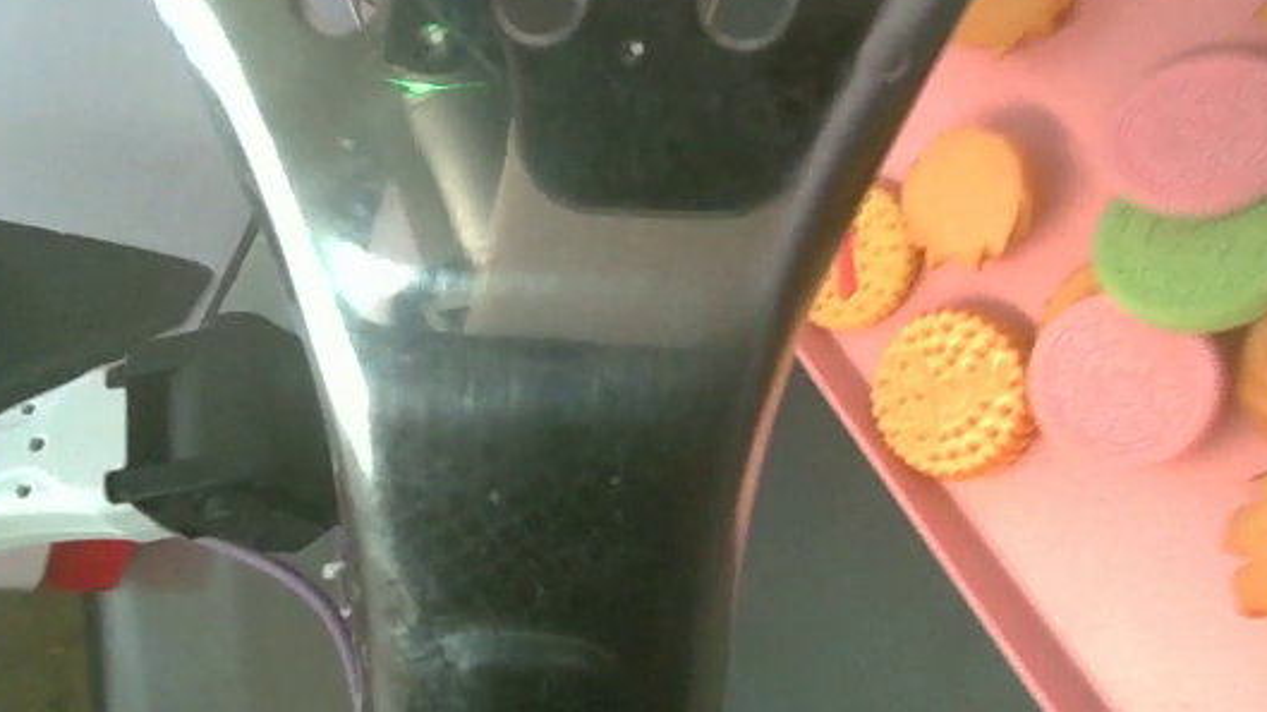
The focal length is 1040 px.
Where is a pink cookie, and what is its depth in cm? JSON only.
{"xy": [1126, 384], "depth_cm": 24.8}
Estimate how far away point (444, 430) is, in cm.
8.6
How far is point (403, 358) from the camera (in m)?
0.085
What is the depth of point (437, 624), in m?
0.090
